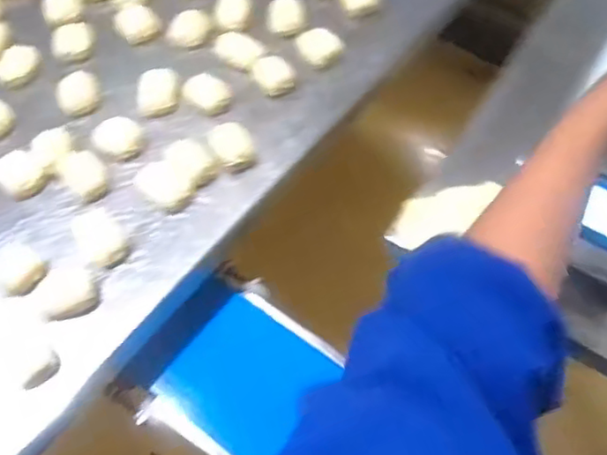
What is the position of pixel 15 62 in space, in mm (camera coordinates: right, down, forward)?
(-380, -218, 823)

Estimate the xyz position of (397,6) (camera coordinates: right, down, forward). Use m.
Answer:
(0.227, -0.534, 1.534)

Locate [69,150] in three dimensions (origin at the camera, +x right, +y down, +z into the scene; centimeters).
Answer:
(-28.1, -9.3, 75.4)

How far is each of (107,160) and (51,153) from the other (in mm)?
68

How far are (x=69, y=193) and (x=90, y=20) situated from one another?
0.317 meters

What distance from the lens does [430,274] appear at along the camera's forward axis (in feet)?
1.159

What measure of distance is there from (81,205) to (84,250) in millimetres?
53

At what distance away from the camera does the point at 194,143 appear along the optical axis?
761mm

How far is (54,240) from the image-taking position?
707 millimetres

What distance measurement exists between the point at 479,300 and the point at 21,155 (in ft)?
1.987

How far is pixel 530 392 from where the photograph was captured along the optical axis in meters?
0.332

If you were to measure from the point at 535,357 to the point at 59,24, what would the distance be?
2.641 feet

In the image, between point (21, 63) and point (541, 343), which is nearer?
point (541, 343)

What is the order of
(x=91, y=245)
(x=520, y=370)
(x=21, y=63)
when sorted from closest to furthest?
(x=520, y=370), (x=91, y=245), (x=21, y=63)

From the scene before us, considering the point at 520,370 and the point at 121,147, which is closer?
the point at 520,370

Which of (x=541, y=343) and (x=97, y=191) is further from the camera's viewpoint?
(x=97, y=191)

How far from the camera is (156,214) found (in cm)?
72.1

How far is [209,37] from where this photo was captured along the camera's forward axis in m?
0.872

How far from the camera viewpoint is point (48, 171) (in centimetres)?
73.1

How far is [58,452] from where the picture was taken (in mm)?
1347

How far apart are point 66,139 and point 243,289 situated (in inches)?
11.01

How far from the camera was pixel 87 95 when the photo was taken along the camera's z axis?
0.803m

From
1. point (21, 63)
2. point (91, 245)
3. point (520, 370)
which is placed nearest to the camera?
point (520, 370)
